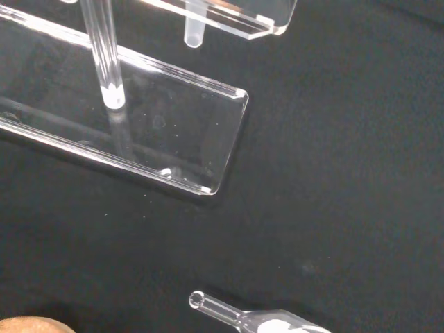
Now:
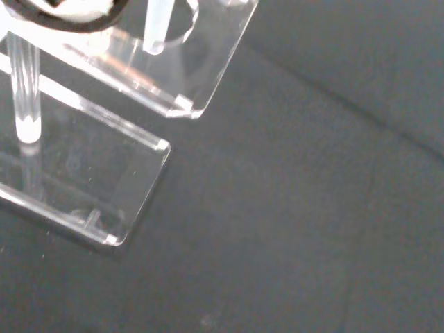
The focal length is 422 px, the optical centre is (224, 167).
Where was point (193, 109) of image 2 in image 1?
[275, 27]
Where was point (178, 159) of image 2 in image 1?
[258, 107]
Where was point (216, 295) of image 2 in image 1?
[314, 238]
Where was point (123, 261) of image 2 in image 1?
[218, 211]
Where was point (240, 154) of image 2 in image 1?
[321, 94]
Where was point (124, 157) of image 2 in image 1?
[205, 112]
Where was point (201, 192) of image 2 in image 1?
[285, 138]
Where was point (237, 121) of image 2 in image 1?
[314, 60]
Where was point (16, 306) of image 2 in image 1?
[127, 259]
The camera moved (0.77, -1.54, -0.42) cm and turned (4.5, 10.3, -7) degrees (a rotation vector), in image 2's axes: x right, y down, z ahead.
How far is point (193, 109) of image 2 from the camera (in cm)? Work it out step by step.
Same point in image 1: (275, 27)
Lens distortion: small
Without the rotation = (275, 27) rotated by (-4.5, -10.3, 7) degrees = (213, 66)
Shift in y = 66 - 109 = -43 px
Pixels from centre = 66 - 167 = -101 px
Depth = (focal length * move down - pixels from centre * move ahead) / shift = (422 * (-1.54) - (-101) * (-0.42)) / (-43) = (-649.88 - 42.42) / (-43) = -692.3 / (-43) = 16.1 cm
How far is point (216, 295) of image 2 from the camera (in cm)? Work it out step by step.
Same point in image 1: (314, 238)
Lens distortion: small
Without the rotation = (314, 238) rotated by (-4.5, -10.3, 7) degrees = (227, 277)
Shift in y = 277 - 295 = -18 px
Pixels from centre = 277 - 167 = 110 px
Depth = (focal length * move down - pixels from centre * move ahead) / shift = (422 * (-1.54) - 110 * (-0.42)) / (-18) = (-649.88 - (-46.2)) / (-18) = -603.68 / (-18) = 33.5 cm
